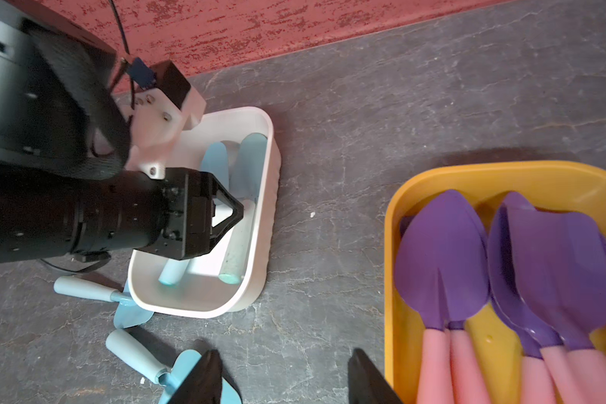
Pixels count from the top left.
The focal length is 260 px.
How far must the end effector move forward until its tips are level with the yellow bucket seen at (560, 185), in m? The approach-axis offset between the TCP and the yellow bucket seen at (560, 185) is 0.131 m.
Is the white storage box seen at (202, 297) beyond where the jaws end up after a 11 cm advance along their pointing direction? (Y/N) Y
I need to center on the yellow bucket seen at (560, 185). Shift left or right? In this image, the yellow bucket seen at (560, 185) sits on the gripper's right.
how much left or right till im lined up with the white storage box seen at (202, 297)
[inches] To line the gripper up with the white storage box seen at (202, 297), it needs to move 4.0 in to the left.
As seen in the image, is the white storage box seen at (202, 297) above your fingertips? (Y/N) Y.
